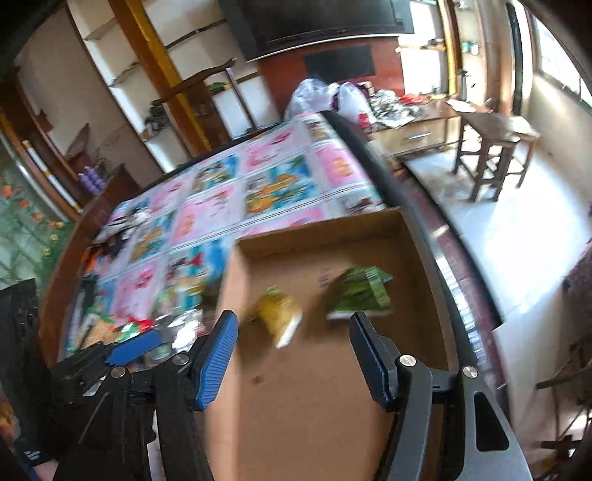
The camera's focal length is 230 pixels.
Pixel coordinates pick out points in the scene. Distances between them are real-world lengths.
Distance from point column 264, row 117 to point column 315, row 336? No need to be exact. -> 161 centimetres
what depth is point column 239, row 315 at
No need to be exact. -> 25 centimetres
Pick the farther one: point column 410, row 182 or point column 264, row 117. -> point column 264, row 117
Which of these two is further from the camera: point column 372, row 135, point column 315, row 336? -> point column 372, row 135
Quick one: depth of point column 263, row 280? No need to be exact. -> 27 centimetres
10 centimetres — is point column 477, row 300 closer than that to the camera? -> no
